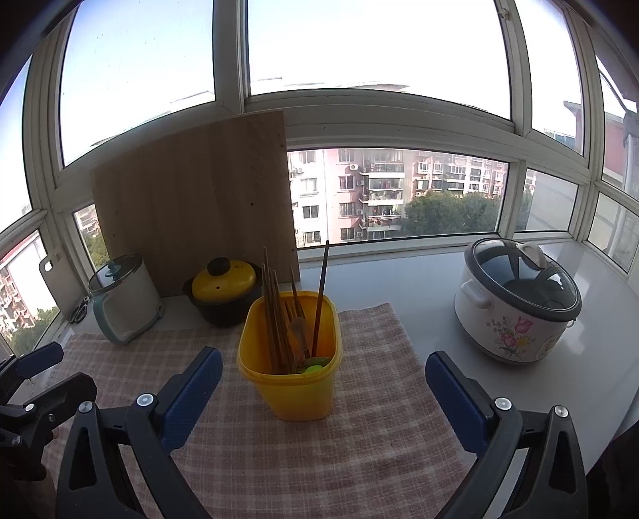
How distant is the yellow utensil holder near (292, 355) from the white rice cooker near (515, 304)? Around 34.1 centimeters.
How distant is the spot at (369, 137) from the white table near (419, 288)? Around 38.3 centimeters.
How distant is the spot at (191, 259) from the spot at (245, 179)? Around 24.3 centimeters.
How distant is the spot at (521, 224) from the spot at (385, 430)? Around 100.1 centimeters.
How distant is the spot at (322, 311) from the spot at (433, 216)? Around 56.5 centimeters.
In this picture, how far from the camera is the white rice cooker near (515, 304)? Around 28.3 centimeters.
